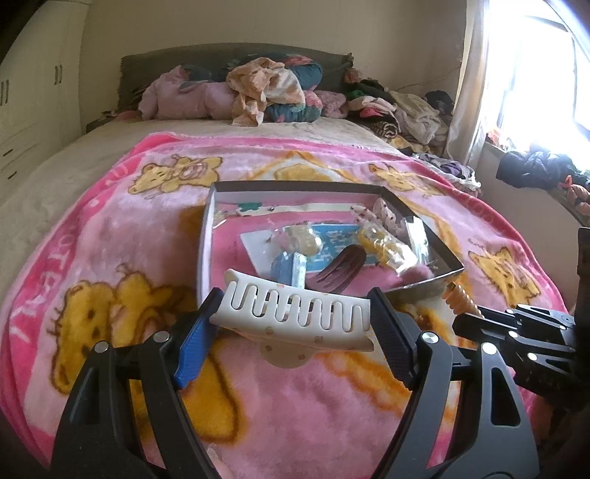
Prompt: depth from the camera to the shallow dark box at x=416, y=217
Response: 297 millimeters.

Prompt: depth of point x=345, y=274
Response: 238 millimeters.

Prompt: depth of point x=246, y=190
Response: 338 millimeters.

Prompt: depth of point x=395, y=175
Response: 573 millimeters.

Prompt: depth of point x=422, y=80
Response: 1782 millimeters.

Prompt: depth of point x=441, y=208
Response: 449 millimeters.

